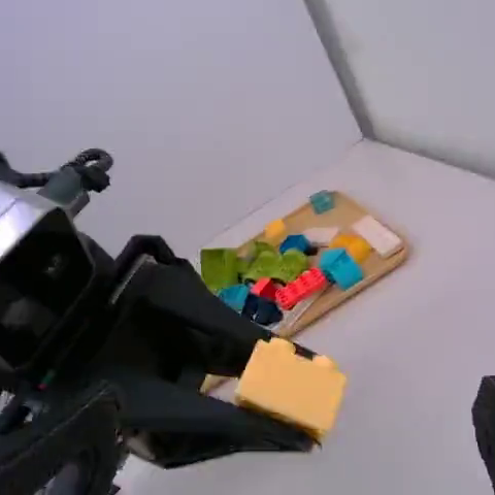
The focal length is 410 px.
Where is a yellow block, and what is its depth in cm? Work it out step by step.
Location: (291, 386)
Endpoints: (247, 363), (340, 407)
Apparent span = sqrt((340 - 247)**2 + (407 - 363)**2) = 103 px
Physical span ~ 3.3 cm
Depth = focal length * physical span / apparent span = 410 * 3.3 / 103 = 13.1 cm
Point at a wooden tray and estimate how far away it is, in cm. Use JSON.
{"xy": [351, 213], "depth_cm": 63.5}
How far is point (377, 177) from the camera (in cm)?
69.3
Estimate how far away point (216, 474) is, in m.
0.385
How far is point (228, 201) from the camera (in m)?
0.810
